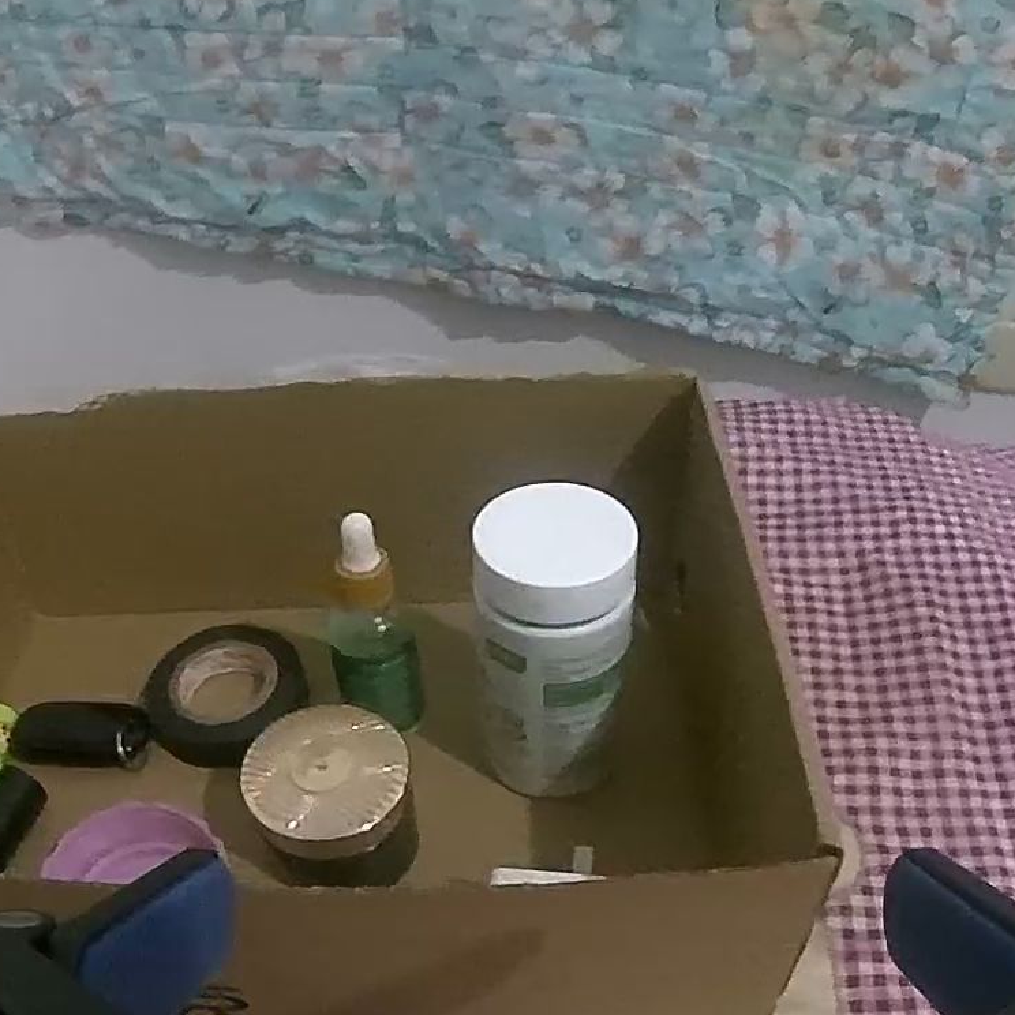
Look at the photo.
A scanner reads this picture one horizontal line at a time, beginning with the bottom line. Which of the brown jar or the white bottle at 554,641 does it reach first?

the brown jar

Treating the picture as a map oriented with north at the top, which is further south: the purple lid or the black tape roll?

the purple lid

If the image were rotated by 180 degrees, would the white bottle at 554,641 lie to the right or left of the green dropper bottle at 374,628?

left

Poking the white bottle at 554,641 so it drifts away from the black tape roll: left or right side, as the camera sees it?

left

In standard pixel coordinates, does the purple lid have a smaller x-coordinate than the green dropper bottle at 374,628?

yes

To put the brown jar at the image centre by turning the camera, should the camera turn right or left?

left

